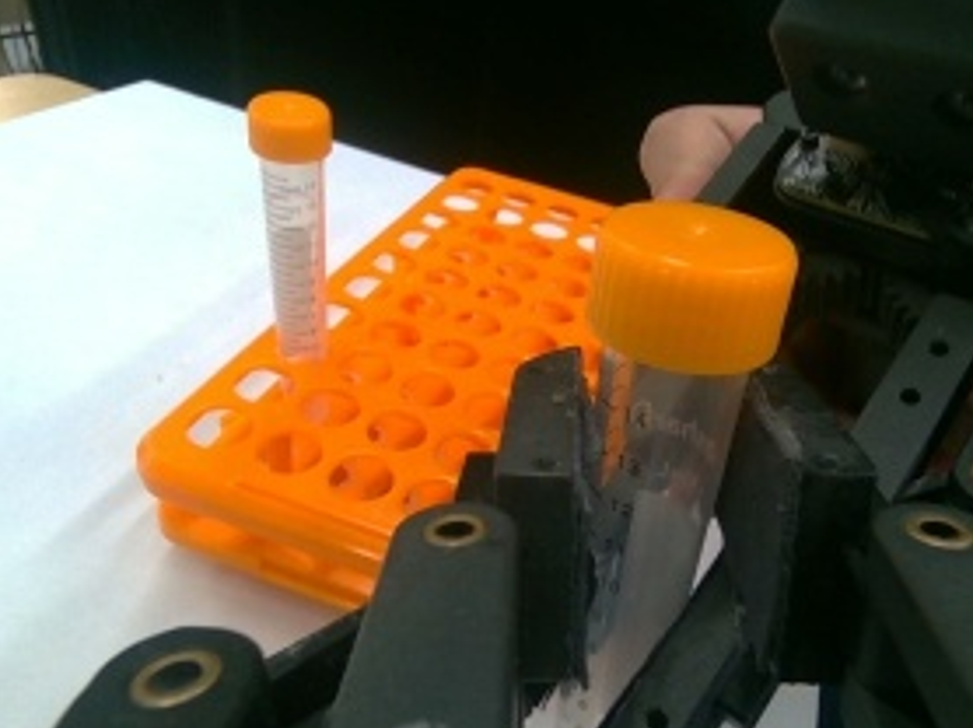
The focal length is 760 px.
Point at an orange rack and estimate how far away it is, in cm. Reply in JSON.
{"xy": [288, 463], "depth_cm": 22.4}
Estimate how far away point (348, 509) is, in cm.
20.3
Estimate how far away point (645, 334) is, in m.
0.078
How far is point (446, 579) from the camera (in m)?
0.065
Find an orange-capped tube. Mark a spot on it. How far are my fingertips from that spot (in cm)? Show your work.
Where the fingertips would meet: at (637, 416), depth ~ 11.2 cm
Orange-capped tube: at (288, 117), depth ~ 19.5 cm
Forward = object depth - fingertip depth = 19.5 - 11.2 = 8.3 cm
Right of the fingertips ~ -8.2 cm
Down from the fingertips ~ -7.6 cm
Total distance = sqrt(forward**2 + right**2 + down**2) = sqrt(8.3**2 + (-8.2)**2 + (-7.6)**2) = 13.9 cm
